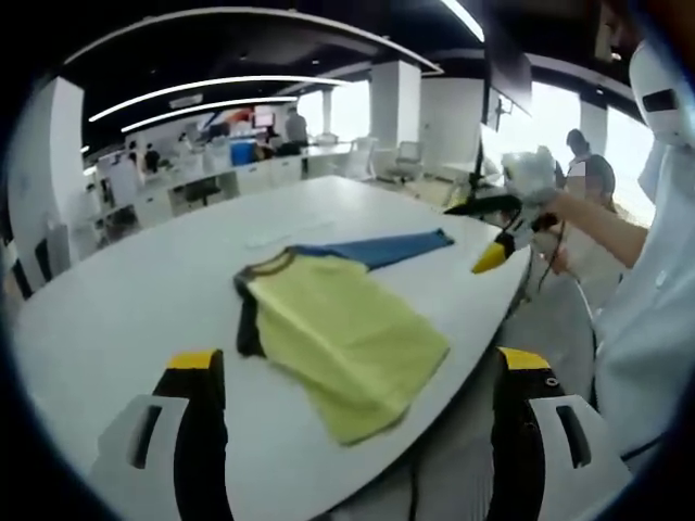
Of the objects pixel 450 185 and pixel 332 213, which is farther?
pixel 450 185

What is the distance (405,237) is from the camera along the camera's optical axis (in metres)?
0.66

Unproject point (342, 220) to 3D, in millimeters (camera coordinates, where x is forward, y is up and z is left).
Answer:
(766, 114, 47)

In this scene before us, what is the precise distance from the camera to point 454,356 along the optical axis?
31.2 centimetres

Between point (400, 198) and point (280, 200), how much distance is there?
53.5 cm

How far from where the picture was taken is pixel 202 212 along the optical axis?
2.862 ft

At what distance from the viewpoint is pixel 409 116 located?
158.91 inches

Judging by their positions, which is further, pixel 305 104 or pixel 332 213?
pixel 305 104

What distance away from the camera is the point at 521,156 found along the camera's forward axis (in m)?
0.22

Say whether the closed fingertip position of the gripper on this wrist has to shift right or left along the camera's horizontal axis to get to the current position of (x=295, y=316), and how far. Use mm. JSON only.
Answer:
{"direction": "left", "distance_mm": 102}

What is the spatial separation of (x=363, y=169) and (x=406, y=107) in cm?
248.6

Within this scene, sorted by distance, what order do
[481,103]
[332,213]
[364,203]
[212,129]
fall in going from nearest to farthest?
[332,213] < [364,203] < [481,103] < [212,129]

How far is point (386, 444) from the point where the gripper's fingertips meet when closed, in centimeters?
19.2

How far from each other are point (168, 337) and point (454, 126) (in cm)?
559.2

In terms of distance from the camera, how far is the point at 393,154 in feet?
12.30

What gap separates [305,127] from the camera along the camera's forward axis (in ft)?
14.04

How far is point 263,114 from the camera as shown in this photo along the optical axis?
4.35 metres

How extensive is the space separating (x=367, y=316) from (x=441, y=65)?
5712mm

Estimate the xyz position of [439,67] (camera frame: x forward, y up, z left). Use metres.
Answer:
(3.528, 4.063, -1.789)

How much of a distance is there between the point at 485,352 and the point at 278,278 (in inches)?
17.03

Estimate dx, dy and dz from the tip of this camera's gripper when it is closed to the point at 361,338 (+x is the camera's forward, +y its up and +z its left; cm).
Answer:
(22.1, -8.0, -0.9)

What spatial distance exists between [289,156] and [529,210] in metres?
2.71

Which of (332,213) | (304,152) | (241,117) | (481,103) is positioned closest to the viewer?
(332,213)

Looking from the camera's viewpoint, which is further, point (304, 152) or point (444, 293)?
point (304, 152)

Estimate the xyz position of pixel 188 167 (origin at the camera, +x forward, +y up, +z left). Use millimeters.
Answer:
(1742, 879, 1697)

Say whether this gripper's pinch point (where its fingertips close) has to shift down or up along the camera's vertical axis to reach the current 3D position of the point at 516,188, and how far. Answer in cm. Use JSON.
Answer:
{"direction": "up", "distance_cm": 13.9}

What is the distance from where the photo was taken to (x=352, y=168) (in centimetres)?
252.5
